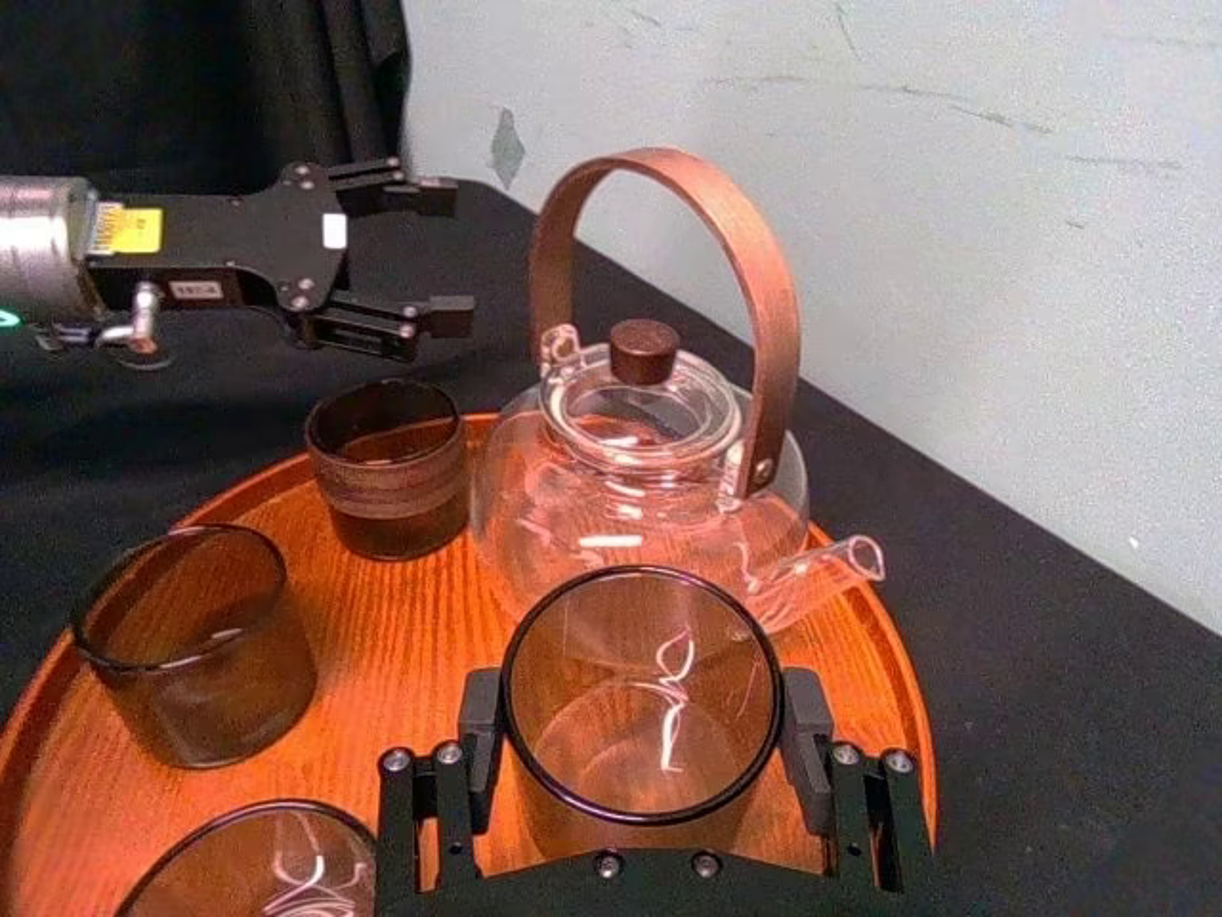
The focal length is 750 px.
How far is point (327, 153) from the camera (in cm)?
88.4
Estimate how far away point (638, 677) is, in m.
0.213
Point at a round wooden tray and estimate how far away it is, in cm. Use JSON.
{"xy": [90, 810], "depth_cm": 25.2}
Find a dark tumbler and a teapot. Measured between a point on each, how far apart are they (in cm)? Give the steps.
Dark tumbler: pixel (188, 631), depth: about 29.8 cm
Teapot: pixel (631, 459), depth: about 27.2 cm
Gap across the image: about 18.9 cm
Depth gap = 29.8 - 27.2 = 2.6 cm
Total distance = sqrt(gap across the image^2 + depth gap^2) = sqrt(18.9^2 + 2.6^2) = 19.1 cm
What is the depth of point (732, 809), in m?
0.165
